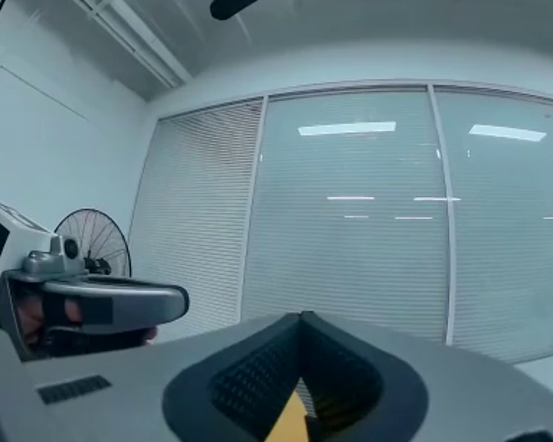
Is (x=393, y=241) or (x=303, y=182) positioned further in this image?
(x=303, y=182)

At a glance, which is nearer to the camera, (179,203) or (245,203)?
(245,203)

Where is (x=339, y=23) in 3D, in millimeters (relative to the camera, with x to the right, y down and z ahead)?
(449, -1506, 1256)

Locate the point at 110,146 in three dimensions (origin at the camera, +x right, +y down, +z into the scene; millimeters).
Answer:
(-1395, -596, 1543)

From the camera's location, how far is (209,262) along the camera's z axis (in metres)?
1.288

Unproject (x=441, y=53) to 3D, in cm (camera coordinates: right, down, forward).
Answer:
(105.4, -108.3, 95.5)

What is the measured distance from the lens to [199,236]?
134.4 cm

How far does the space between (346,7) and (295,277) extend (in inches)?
81.54

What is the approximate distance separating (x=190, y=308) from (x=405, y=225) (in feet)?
4.299

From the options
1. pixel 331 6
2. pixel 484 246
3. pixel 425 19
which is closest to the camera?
pixel 484 246

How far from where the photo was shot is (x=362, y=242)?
100.2 centimetres

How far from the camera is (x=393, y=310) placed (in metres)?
0.901

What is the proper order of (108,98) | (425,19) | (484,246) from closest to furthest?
(484,246), (425,19), (108,98)

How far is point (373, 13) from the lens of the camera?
3.841 feet

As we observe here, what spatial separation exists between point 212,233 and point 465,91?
5.772ft

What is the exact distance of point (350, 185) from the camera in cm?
106.2

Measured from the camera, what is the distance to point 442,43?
3.138 feet

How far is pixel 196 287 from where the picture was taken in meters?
1.299

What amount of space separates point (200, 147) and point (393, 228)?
1.330 meters

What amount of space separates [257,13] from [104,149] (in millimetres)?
1769

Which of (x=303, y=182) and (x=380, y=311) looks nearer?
(x=380, y=311)

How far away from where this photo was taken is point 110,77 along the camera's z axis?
143.7cm

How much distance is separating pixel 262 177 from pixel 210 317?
87.7 centimetres
